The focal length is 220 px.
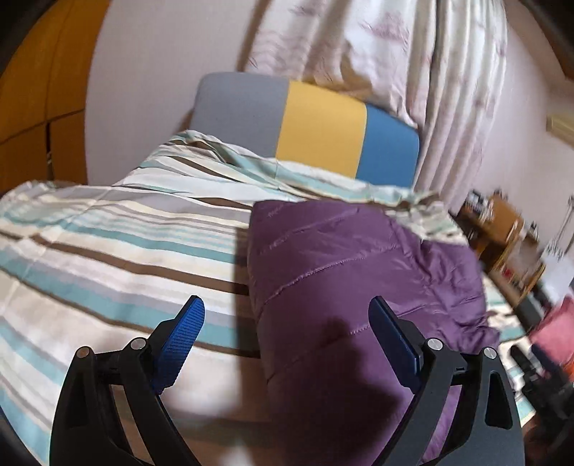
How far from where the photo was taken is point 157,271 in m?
0.244

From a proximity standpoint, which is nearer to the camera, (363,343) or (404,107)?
(363,343)

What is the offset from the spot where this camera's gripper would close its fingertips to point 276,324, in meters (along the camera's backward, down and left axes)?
(-0.032, 0.031, 0.009)

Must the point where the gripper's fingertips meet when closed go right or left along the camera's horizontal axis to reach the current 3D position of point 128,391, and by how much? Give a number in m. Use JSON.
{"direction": "left", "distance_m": 0.047}

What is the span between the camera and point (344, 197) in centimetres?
90.7

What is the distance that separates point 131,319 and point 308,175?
0.814 metres

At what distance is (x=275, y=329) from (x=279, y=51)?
3.887ft

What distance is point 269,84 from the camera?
76.7cm

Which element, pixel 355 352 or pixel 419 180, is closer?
pixel 355 352

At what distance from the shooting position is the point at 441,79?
0.753 m

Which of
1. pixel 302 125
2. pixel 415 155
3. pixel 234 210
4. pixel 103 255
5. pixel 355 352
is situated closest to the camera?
pixel 355 352

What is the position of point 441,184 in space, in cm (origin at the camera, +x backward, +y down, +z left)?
(-114.6, -35.6, -99.8)

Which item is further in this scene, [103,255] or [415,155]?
[415,155]

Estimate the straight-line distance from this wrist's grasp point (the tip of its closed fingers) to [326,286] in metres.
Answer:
0.045

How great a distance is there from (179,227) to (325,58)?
102.0cm

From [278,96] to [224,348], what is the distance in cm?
91.7

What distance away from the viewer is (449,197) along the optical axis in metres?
1.208

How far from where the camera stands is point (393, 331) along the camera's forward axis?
8.1 cm

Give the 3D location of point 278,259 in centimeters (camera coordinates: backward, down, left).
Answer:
(-21.2, 2.0, 0.8)

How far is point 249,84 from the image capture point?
0.750m

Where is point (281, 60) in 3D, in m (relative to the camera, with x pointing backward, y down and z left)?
(-0.830, -0.887, 0.030)

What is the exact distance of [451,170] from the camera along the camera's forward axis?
112.4 cm

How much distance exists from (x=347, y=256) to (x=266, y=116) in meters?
0.810

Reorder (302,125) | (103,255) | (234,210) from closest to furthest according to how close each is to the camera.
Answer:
(103,255) → (234,210) → (302,125)

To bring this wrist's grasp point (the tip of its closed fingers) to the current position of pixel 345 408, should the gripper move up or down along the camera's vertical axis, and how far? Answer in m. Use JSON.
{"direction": "down", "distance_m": 0.056}

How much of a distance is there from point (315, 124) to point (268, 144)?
22.0 cm

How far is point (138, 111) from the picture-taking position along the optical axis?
3.036ft
